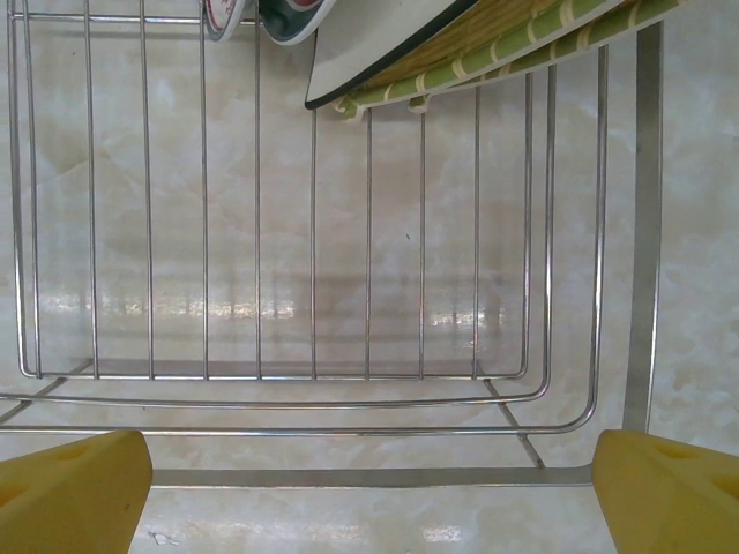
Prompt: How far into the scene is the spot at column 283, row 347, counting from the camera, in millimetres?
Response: Depth: 275 millimetres.

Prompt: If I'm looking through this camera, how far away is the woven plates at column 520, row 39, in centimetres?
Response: The woven plates at column 520, row 39 sits about 15.4 centimetres away.

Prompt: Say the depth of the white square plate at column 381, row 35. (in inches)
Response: Roughly 7.1 inches from the viewpoint.

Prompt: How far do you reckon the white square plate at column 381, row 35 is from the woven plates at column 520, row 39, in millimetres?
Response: It's about 56 millimetres.

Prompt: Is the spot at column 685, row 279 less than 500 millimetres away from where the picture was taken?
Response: yes

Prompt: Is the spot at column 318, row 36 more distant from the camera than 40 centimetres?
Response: no

